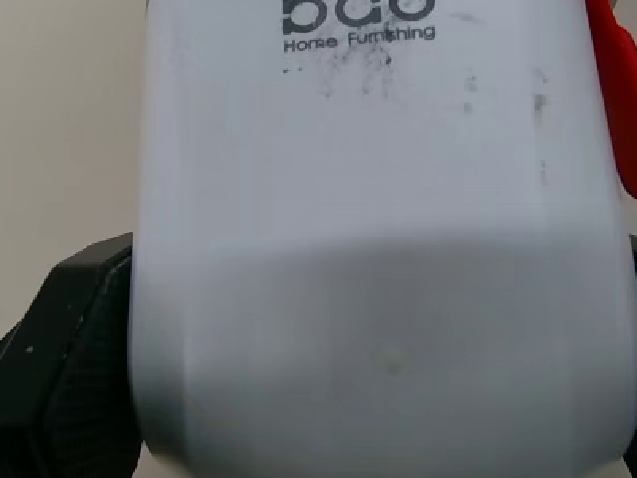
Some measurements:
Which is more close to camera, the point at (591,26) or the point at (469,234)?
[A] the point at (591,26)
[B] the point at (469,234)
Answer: B
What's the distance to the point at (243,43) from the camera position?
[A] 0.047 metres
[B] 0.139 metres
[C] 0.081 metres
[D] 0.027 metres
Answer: C
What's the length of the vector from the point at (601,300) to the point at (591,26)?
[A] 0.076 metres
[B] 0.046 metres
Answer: B
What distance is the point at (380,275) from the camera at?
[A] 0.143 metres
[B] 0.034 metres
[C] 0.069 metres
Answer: C
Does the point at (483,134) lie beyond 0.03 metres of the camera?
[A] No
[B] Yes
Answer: B
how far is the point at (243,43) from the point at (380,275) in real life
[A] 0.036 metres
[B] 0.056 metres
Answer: A
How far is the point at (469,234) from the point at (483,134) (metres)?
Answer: 0.013 metres
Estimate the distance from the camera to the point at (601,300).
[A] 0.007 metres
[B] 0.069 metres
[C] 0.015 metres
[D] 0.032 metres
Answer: B
